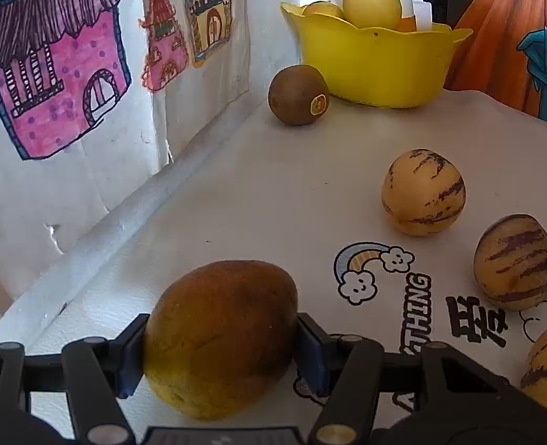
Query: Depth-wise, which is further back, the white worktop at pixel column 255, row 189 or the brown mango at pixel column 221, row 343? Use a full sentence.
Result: In terms of distance to the camera, between the white worktop at pixel column 255, row 189 and the brown mango at pixel column 221, row 343 the larger belongs to the white worktop.
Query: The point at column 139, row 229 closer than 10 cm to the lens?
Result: No.
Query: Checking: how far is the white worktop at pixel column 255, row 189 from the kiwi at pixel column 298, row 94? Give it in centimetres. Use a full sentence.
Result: The distance separating the white worktop at pixel column 255, row 189 and the kiwi at pixel column 298, row 94 is roughly 12.1 cm.
